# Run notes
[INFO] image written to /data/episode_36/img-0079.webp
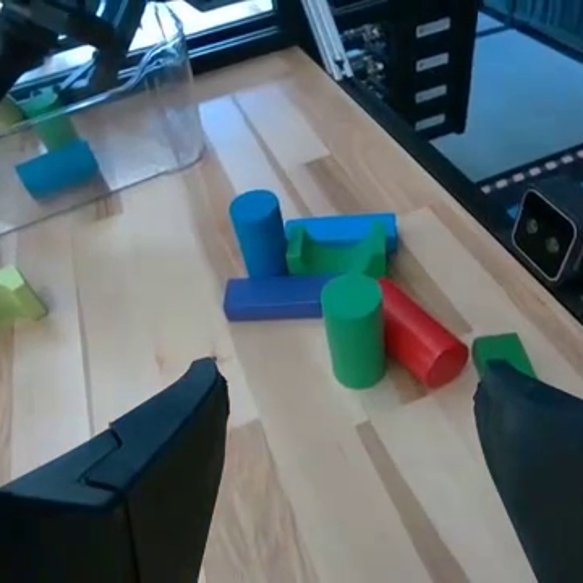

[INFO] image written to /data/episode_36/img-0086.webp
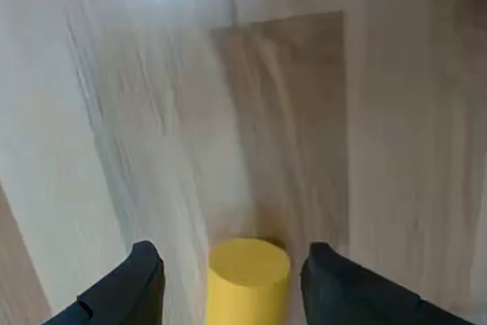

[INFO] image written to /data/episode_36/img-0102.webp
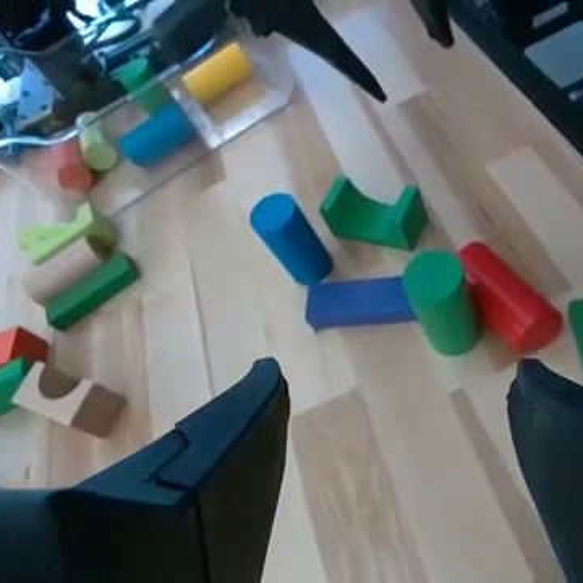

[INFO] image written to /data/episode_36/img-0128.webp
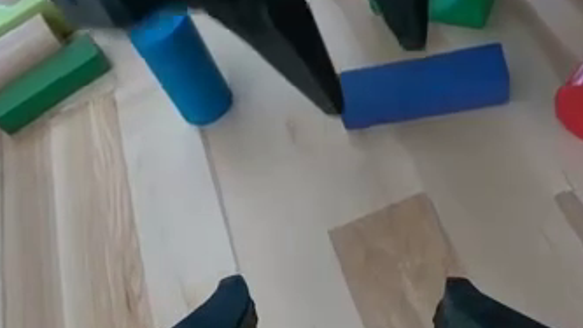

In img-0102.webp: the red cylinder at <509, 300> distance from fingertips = 17 cm.
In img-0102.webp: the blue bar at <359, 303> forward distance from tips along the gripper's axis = 19 cm.
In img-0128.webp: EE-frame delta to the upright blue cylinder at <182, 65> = Left 6 cm / up 3 cm / forward 18 cm.
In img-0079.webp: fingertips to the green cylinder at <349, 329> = 14 cm.
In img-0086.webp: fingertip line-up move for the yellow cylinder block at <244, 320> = Right 1 cm / down 4 cm.
